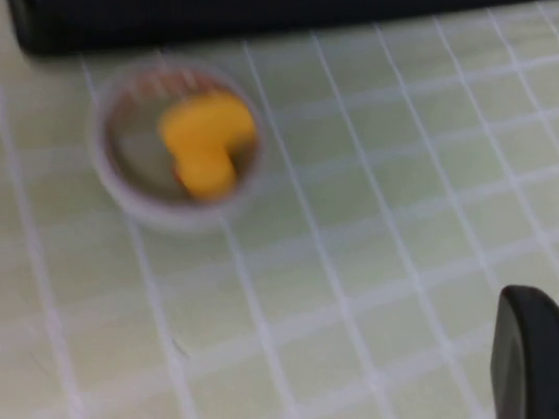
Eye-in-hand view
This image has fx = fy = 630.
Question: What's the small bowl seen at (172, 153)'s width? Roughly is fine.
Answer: About 10 centimetres

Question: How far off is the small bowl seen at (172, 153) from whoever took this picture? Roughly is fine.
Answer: About 36 centimetres

